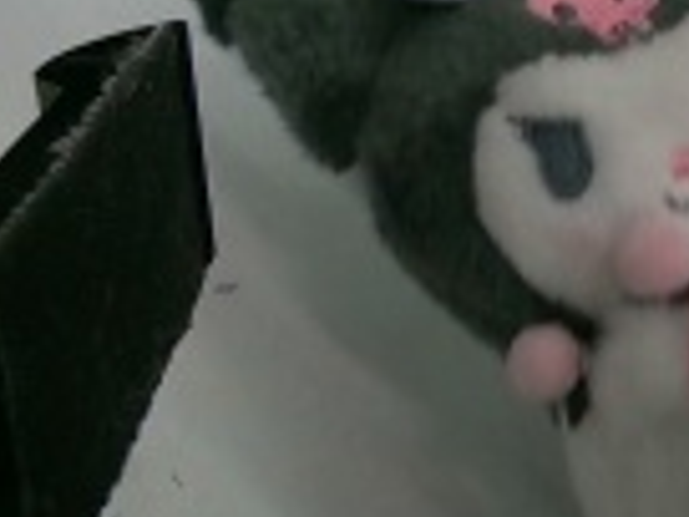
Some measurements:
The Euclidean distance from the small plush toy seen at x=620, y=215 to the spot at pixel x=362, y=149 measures 3.9 centimetres.
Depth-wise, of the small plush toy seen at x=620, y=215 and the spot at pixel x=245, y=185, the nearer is the small plush toy seen at x=620, y=215.
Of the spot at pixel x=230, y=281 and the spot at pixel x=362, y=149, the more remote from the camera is the spot at pixel x=230, y=281.
